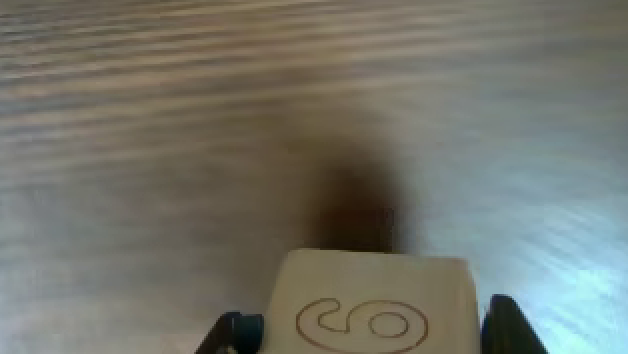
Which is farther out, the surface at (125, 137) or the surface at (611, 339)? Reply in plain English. Between the surface at (125, 137) and the surface at (611, 339), the one lying at greater depth is the surface at (611, 339).
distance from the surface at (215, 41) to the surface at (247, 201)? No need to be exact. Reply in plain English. distance from the surface at (215, 41) to the surface at (247, 201) is roughly 3 cm
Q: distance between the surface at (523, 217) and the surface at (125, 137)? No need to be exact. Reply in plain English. The distance of the surface at (523, 217) from the surface at (125, 137) is about 7 cm.
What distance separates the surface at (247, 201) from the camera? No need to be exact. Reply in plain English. Looking through the camera, the surface at (247, 201) is about 12 cm away.
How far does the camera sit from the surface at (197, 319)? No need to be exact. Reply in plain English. The distance between the lens and the surface at (197, 319) is 13 cm.
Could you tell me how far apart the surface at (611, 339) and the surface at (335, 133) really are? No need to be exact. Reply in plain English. The 3D distance between the surface at (611, 339) and the surface at (335, 133) comes to 8 cm.
